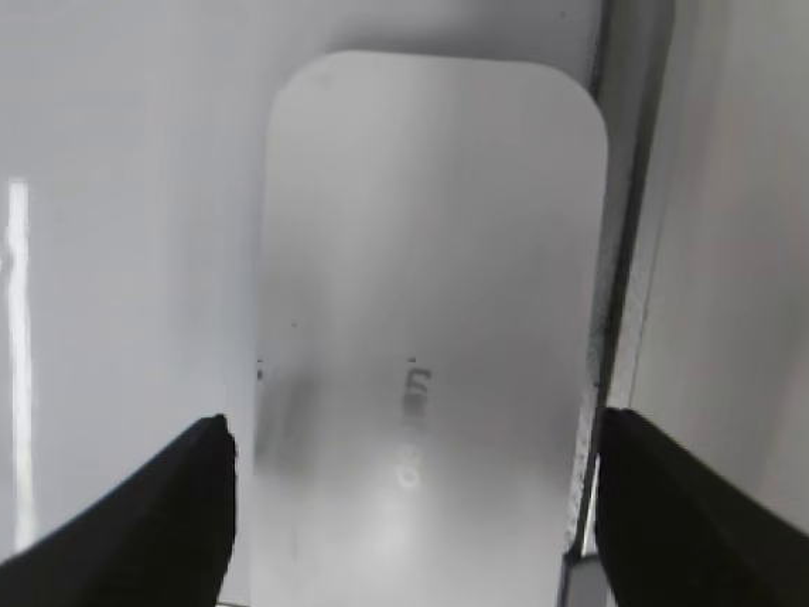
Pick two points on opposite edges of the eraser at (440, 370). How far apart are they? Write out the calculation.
Physical size ~ 6.3 cm
Edges: (257, 361), (582, 378)
Size in pixels = sqrt((582 - 257)**2 + (378 - 361)**2) = 325 px
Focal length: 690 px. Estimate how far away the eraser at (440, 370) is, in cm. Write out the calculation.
Depth = focal length * physical size / size in pixels = 690 * 6.3 / 325 = 13.4 cm
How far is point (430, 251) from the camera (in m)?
0.134
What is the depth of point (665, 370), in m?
0.166
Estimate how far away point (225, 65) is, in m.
0.156
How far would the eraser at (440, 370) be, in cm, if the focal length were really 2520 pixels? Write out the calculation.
Depth = focal length * physical size / size in pixels = 2520 * 6.3 / 325 = 48.8 cm
